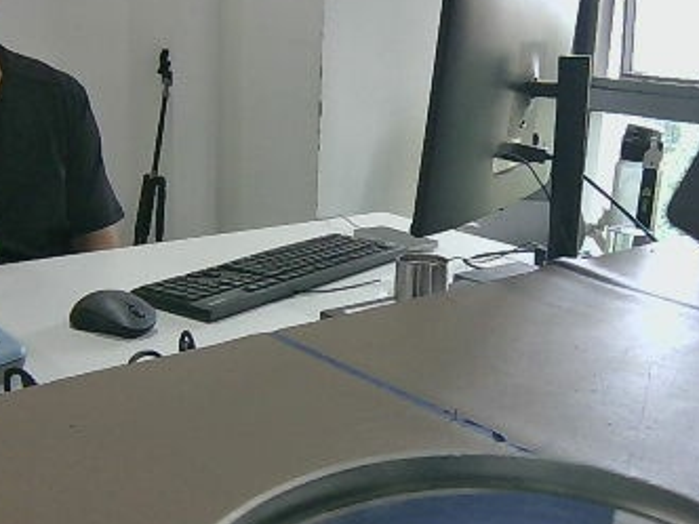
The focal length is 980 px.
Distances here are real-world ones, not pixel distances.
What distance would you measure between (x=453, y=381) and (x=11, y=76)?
3.440ft

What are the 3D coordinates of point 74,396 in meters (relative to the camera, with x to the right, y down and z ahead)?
(-0.194, 0.095, 0.707)

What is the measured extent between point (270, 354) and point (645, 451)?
0.310m

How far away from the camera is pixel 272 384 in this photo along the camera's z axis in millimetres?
741

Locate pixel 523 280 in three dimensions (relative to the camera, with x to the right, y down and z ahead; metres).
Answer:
(0.189, 0.021, 1.058)

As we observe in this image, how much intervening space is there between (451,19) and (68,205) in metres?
0.800

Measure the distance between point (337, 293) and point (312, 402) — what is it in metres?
0.621

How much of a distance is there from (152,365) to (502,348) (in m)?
0.292

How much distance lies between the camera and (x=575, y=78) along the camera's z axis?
120.7 cm

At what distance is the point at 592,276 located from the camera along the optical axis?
108.8 cm

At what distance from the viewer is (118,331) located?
112.0 centimetres

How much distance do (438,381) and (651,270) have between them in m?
0.468

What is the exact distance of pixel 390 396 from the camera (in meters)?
0.725

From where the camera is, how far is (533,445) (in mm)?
647

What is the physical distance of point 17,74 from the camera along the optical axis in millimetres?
1538

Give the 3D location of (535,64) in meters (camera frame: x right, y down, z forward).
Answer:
(0.246, -0.261, 1.279)

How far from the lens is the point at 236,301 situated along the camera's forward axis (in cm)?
122.2

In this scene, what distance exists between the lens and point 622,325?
36.12 inches
